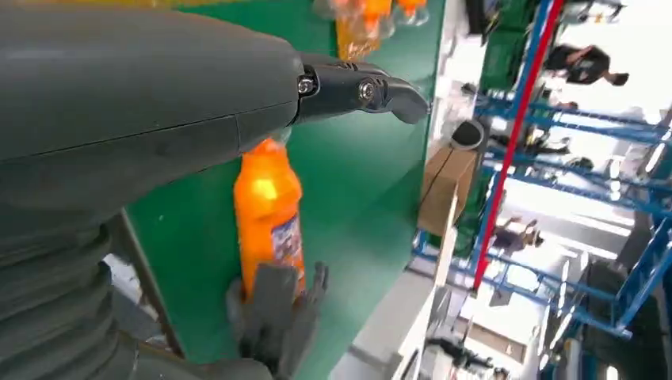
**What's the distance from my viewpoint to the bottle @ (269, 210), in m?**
0.396

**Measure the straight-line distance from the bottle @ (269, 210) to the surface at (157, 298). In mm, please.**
150

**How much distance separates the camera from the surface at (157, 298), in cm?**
36.2

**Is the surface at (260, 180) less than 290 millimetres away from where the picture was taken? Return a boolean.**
False

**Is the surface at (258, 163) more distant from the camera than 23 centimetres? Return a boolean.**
True

